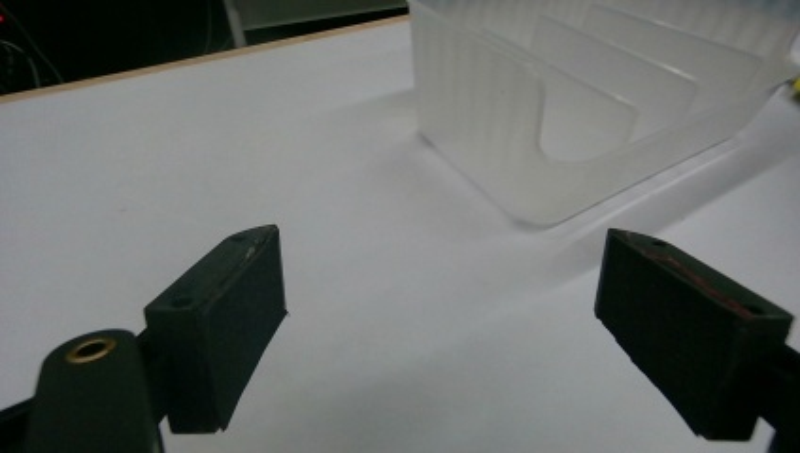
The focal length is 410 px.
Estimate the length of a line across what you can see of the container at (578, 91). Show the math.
Actual size ≈ 22.1 cm
Opposite edges: (419, 112), (755, 112)
Apparent size = 755 - 419 = 336 px
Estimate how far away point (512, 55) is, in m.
0.18
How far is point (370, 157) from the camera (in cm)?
27.6
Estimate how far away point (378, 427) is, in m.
0.16
